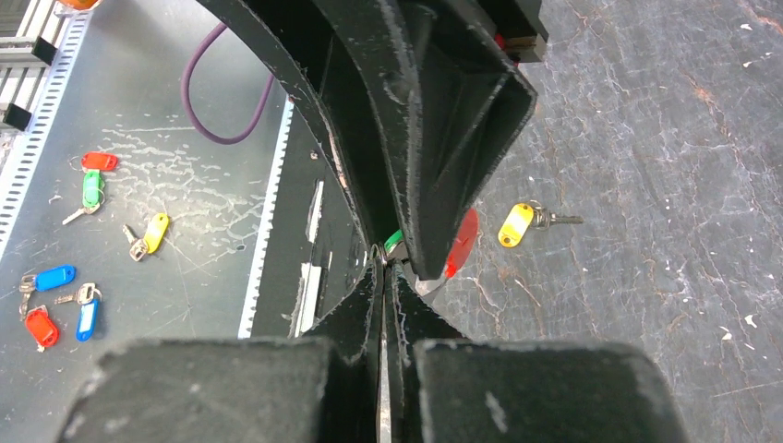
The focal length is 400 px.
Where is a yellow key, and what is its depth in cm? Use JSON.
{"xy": [514, 226], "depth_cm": 40.3}
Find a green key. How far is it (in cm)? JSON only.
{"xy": [93, 182], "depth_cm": 49.5}
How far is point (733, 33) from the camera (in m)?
0.43
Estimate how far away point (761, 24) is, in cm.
42.6
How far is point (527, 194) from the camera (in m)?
0.41
